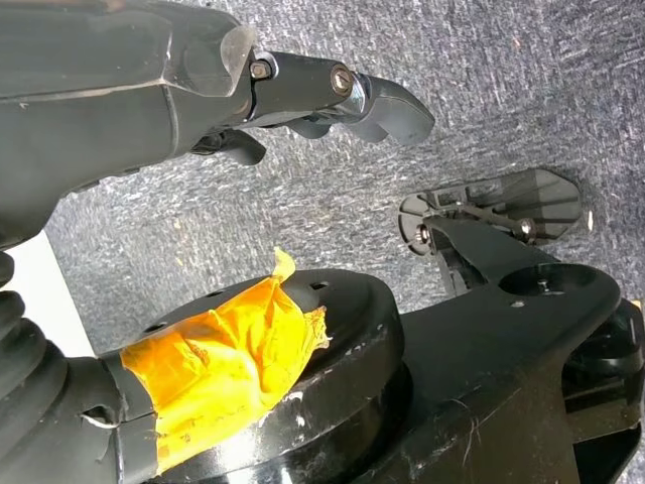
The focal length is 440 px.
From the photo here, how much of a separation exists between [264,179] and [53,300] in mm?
721

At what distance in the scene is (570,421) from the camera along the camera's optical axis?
0.529 feet

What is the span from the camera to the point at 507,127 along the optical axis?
0.477 meters

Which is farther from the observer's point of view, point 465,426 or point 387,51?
point 387,51

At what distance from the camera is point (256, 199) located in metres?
0.685

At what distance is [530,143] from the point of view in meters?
0.471

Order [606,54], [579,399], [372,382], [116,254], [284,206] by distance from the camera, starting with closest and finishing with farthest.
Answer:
[372,382] < [579,399] < [606,54] < [284,206] < [116,254]

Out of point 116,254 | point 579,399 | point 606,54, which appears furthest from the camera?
point 116,254

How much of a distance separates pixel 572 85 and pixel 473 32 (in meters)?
0.116

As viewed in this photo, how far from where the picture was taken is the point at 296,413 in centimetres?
10.0

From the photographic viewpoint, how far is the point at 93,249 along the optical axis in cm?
96.6

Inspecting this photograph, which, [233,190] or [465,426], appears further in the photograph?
[233,190]

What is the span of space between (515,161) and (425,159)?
0.101 m

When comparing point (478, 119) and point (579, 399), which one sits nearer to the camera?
point (579, 399)

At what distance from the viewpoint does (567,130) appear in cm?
45.1

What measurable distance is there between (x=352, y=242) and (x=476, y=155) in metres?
0.206

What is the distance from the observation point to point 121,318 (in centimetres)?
99.3

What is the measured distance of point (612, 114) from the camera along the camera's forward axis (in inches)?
16.87

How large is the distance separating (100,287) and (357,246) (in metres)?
0.691

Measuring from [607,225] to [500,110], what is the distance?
165mm

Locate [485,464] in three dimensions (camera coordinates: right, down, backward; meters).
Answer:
(0.049, 0.066, -0.131)

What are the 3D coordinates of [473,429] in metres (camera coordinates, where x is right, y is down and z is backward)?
(0.044, 0.054, -0.127)

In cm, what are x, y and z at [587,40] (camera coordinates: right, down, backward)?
(25.5, -19.4, -42.0)
